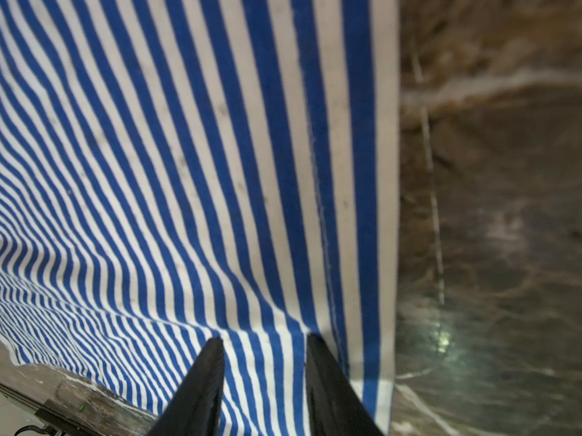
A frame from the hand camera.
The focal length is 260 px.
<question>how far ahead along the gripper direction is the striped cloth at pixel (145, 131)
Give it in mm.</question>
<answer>~16 millimeters</answer>
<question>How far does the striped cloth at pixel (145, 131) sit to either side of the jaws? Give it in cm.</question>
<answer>3.6 centimeters left</answer>
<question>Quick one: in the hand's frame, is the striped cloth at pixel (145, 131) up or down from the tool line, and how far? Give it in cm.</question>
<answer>7.1 centimeters up</answer>
